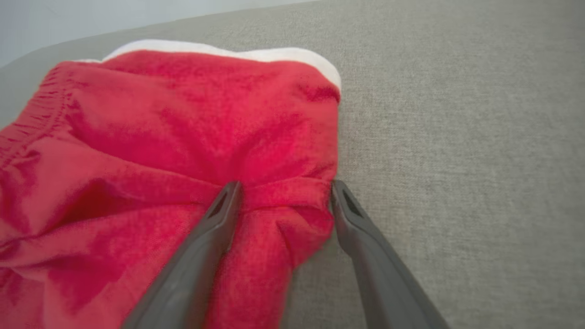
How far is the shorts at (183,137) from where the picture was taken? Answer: Approximately 10cm.
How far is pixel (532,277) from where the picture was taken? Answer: Approximately 8cm.
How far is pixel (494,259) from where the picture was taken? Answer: Approximately 9cm.
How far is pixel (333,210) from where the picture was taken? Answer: Approximately 10cm.
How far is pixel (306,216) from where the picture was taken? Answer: Approximately 10cm.
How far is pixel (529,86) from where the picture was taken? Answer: Approximately 12cm.
